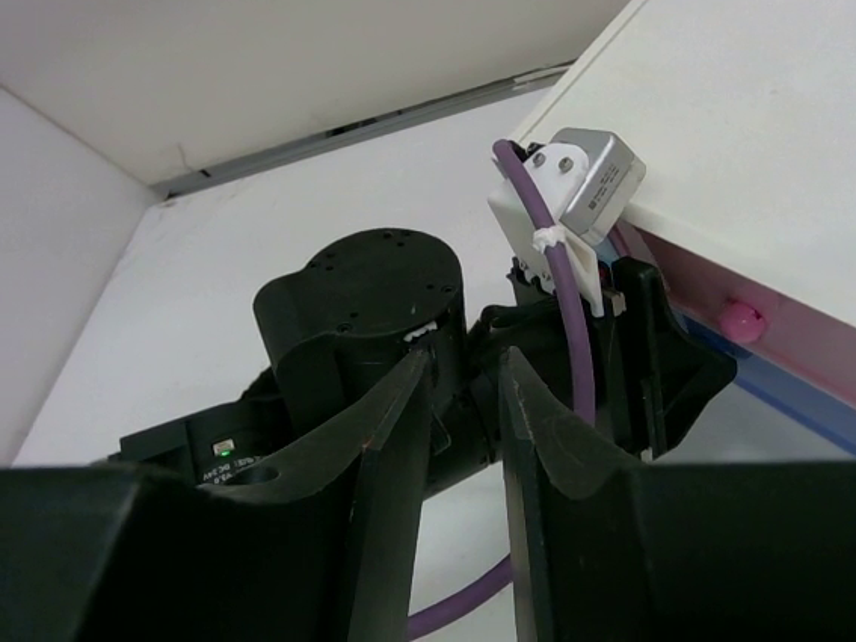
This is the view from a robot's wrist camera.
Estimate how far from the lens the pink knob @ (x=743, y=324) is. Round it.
25 cm, roughly.
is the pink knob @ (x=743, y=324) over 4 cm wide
No.
